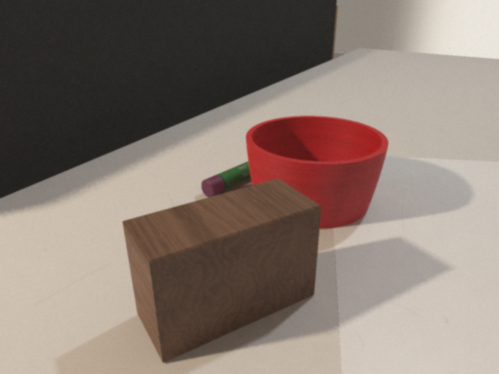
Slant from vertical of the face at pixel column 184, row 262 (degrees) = 0
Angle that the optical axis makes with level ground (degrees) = 27
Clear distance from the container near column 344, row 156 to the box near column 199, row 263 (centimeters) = 4
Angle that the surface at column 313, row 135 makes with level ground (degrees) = 83
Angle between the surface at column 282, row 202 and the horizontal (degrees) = 0
